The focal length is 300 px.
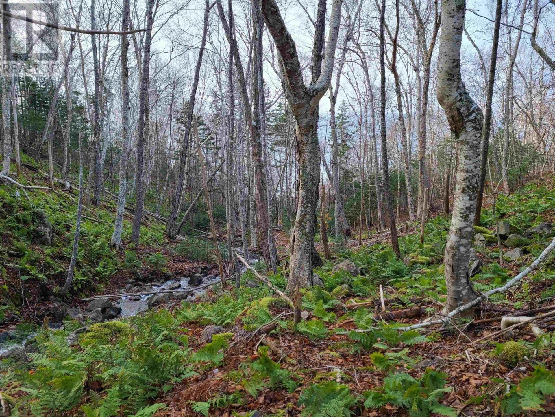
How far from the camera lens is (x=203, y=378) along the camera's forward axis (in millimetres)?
2803

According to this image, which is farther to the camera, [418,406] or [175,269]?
[175,269]

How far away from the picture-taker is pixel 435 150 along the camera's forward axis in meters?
27.0

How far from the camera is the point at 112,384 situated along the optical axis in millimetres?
2672

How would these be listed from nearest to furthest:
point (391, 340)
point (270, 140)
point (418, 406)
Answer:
point (418, 406), point (391, 340), point (270, 140)

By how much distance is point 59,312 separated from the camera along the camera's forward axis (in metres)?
5.98

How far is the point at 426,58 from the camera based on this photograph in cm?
978

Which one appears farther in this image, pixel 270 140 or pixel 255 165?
pixel 270 140

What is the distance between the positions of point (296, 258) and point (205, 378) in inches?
97.0

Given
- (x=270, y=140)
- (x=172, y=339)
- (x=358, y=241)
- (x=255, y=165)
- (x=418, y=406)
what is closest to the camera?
(x=418, y=406)

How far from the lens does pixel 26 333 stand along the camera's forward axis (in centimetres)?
507

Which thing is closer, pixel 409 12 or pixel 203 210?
pixel 409 12

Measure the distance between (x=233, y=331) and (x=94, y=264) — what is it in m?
6.76

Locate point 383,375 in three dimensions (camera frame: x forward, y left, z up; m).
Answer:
(2.53, -0.89, -1.39)

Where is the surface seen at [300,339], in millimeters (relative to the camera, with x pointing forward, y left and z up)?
(3295, -247, -1419)

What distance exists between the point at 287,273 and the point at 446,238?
451 cm

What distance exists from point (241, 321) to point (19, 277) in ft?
17.8

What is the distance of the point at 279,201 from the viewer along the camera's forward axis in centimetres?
2836

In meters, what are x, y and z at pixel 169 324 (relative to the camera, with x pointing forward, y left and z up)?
(4.10, 1.46, -1.57)

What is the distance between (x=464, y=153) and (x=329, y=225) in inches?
713

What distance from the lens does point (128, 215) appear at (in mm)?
15141

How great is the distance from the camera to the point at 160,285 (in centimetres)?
922

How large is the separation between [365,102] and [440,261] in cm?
1580
